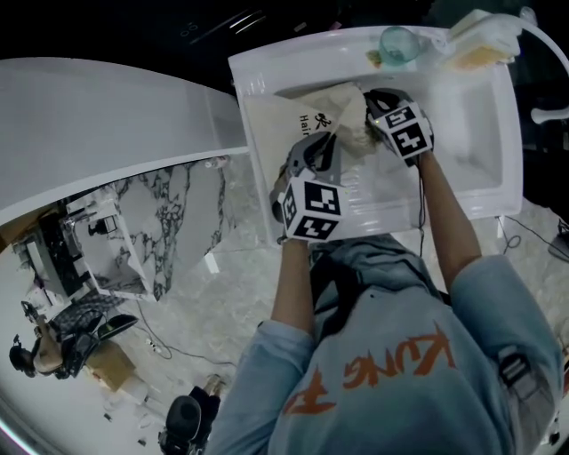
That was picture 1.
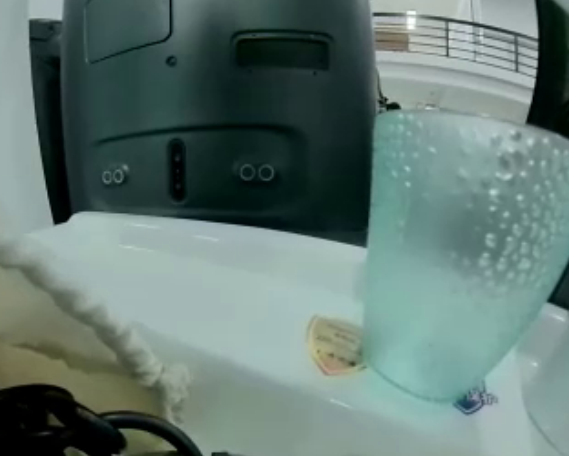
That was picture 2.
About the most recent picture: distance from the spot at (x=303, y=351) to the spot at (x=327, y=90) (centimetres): 35.2
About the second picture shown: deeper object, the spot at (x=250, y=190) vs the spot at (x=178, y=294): spot at (x=250, y=190)
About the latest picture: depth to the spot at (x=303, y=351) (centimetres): 12.5
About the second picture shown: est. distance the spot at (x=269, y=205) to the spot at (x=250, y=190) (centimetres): 3.2
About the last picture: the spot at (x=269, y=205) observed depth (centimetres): 40.0
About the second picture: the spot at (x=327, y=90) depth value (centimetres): 37.9
